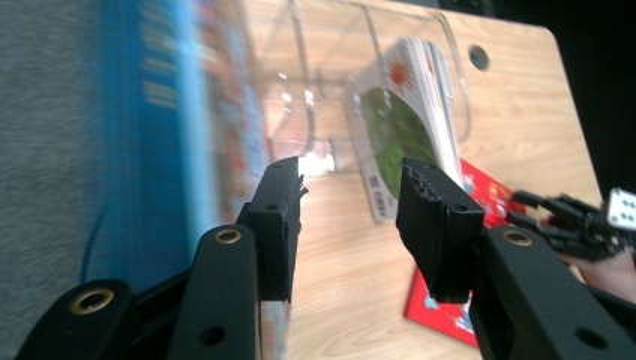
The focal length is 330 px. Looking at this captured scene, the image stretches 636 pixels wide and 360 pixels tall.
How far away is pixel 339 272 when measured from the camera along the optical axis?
389mm

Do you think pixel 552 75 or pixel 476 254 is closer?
pixel 476 254

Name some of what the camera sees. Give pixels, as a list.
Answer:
- blue book (150,113)

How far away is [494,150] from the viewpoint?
1.779 ft

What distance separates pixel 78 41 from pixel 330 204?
0.958 meters

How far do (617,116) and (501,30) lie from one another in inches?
32.00

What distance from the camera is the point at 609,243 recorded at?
42.8 centimetres

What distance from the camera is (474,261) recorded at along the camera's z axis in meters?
0.077

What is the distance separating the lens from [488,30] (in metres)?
0.603

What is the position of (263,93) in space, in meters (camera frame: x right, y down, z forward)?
(-0.067, -0.105, 0.396)

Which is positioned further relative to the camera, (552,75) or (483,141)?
(552,75)

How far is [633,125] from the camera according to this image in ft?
3.436

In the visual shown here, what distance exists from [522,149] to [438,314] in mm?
344

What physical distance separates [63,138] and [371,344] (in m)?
0.921

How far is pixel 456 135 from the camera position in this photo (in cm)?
32.8

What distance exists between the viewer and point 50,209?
810mm

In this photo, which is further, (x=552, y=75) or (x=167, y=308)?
(x=552, y=75)

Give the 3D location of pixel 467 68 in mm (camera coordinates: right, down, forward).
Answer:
(257, -192, 557)
